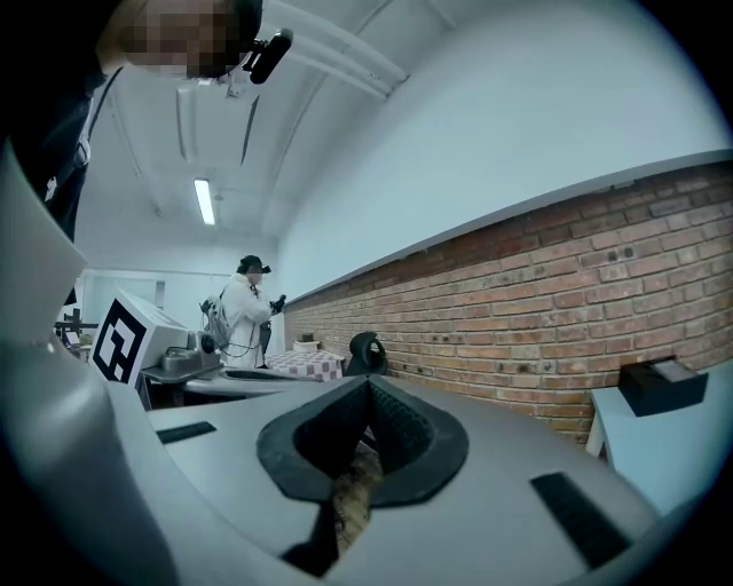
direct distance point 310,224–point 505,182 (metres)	1.97
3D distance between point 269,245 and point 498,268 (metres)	4.48
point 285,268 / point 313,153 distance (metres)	1.96
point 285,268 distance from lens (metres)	2.98
